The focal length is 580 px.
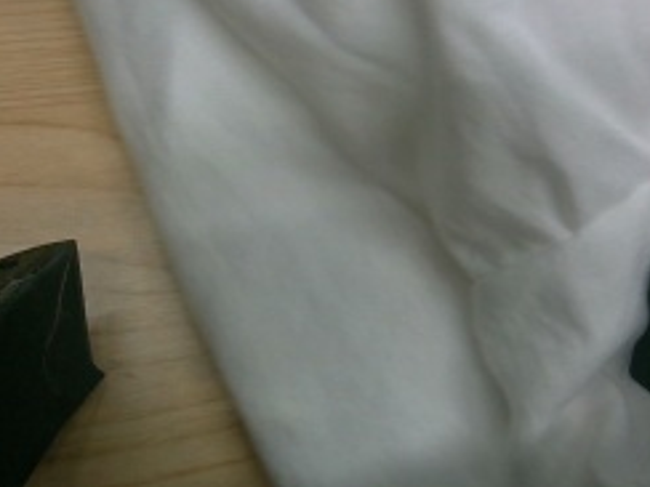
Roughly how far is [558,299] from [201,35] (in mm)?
77

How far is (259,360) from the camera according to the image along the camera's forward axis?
87mm

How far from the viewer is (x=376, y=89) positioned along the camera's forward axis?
0.335 feet

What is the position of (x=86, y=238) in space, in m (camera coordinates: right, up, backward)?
(-0.044, 0.001, -0.105)

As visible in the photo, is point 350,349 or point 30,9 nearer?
point 350,349

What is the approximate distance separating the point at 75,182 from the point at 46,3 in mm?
47

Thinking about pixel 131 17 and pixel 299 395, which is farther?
pixel 131 17

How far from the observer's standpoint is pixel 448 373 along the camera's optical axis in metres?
0.088

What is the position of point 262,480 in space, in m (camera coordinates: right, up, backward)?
(-0.009, -0.034, -0.082)

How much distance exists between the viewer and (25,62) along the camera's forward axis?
0.395ft

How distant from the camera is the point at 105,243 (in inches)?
3.90

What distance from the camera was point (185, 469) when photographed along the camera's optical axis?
0.269 feet

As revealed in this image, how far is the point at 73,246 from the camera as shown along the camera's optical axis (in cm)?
8.0

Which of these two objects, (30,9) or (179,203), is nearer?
(179,203)

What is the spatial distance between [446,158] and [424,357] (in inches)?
1.36

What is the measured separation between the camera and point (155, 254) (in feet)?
0.310

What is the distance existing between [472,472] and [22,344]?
6.4 cm

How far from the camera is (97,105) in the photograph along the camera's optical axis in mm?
110

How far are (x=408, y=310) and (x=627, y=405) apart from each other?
0.034 meters

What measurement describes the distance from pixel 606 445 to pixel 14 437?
79 mm

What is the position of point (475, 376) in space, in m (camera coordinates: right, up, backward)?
(0.023, -0.020, -0.088)
